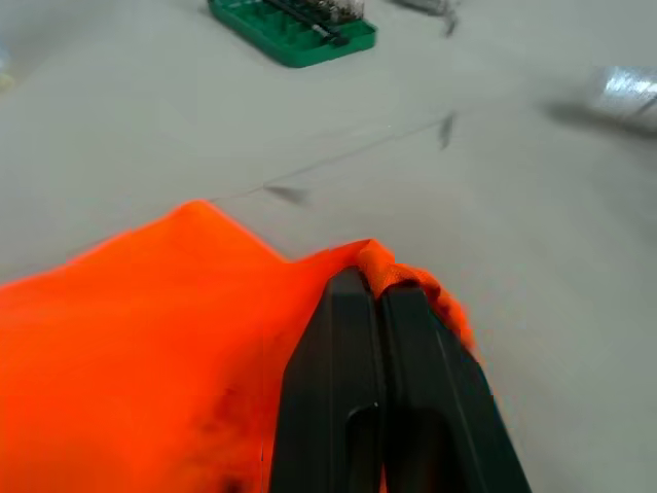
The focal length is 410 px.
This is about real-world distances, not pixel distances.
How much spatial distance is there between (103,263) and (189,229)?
41 mm

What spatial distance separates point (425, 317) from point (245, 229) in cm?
16.2

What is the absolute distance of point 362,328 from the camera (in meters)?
0.068

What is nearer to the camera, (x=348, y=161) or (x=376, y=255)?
(x=376, y=255)

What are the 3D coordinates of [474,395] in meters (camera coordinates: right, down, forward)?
(0.021, 0.022, 0.060)

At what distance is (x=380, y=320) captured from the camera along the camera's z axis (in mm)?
71

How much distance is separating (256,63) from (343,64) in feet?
0.250

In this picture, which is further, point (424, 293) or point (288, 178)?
point (288, 178)

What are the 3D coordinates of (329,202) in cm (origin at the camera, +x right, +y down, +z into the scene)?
(0.0, -2.6, 23.7)

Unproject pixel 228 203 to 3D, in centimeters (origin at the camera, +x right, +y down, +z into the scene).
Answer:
(-5.7, -2.4, 23.2)

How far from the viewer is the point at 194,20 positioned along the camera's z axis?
398 millimetres

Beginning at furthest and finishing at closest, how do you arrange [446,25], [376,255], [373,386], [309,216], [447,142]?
[446,25] > [447,142] > [309,216] > [376,255] > [373,386]

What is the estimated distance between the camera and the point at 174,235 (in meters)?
0.196

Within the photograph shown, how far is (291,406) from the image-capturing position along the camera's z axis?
60 mm

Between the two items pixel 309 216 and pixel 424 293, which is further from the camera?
pixel 309 216

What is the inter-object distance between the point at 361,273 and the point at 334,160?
0.619 ft

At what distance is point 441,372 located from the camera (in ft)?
0.201

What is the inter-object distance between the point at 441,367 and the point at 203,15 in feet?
1.472

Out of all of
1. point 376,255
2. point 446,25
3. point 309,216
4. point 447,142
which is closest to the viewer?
point 376,255

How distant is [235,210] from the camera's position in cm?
22.8

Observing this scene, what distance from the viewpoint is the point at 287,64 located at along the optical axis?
349mm

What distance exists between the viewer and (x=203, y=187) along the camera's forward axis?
0.782 ft

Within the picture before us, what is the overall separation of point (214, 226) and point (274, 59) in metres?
0.221
